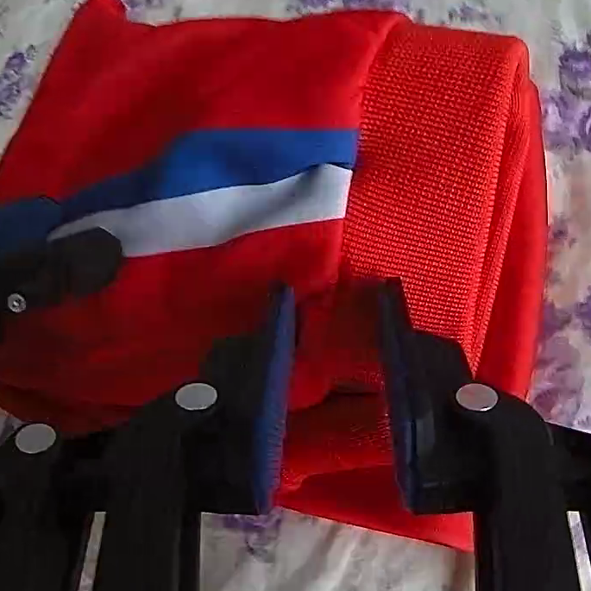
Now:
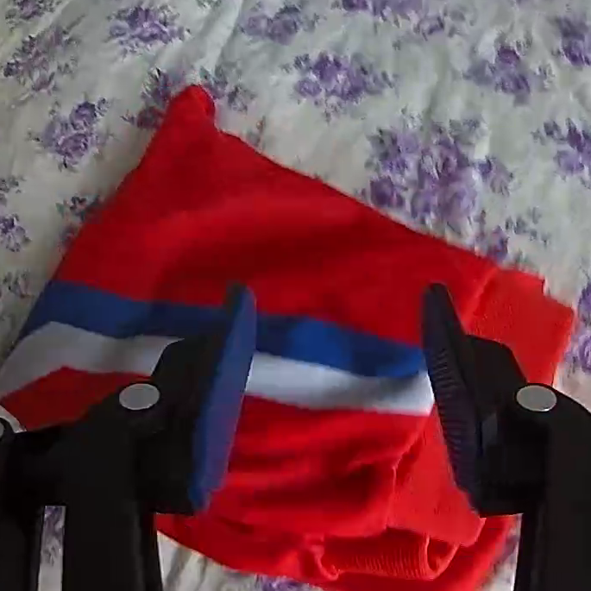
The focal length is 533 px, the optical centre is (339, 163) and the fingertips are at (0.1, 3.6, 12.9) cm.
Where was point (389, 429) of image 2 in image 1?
[303, 245]
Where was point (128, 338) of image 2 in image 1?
[42, 240]
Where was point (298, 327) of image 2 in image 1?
[203, 158]
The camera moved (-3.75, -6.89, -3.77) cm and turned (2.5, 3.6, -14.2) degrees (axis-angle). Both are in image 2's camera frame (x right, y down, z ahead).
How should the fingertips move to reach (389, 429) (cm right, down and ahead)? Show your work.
In image 1: (303, 245)
Lens distortion: too large to triangulate
Estimated depth ≈ 15.9 cm
Right of the camera ≈ 1.6 cm
Down from the camera ≈ 8.7 cm
Offset = (right, down, depth) - fingertips = (1.6, 8.7, 15.9) - (0.1, 3.6, 12.9) = (1.5, 5.1, 3.0) cm
Would closing now pinch that exact spot? no
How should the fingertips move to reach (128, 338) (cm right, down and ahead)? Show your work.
In image 1: (42, 240)
Lens distortion: too large to triangulate
Estimated depth ≈ 20.5 cm
Right of the camera ≈ -9.0 cm
Down from the camera ≈ 7.4 cm
Offset = (right, down, depth) - fingertips = (-9.0, 7.4, 20.5) - (0.1, 3.6, 12.9) = (-9.1, 3.8, 7.6) cm
Would closing now pinch that exact spot? no
